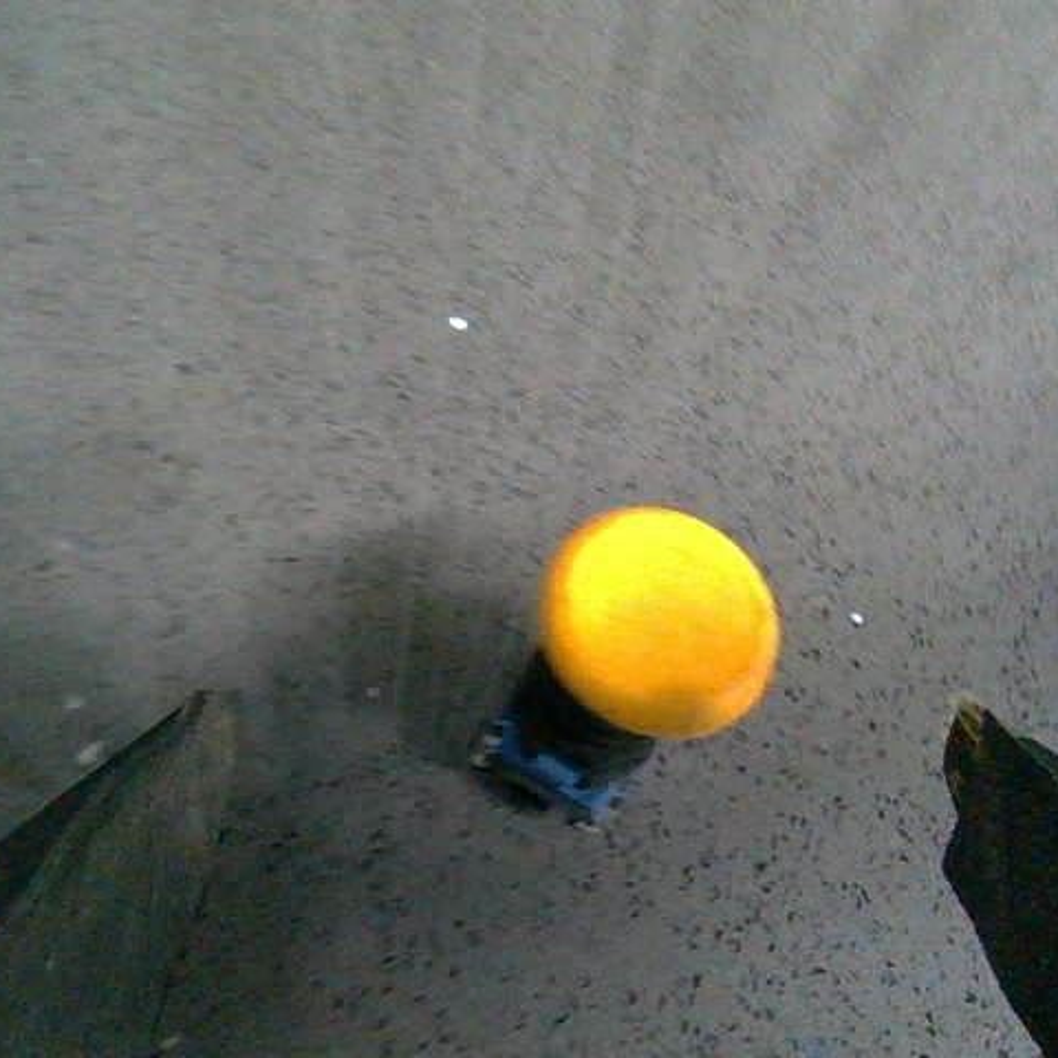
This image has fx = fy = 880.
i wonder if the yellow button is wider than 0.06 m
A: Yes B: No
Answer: B
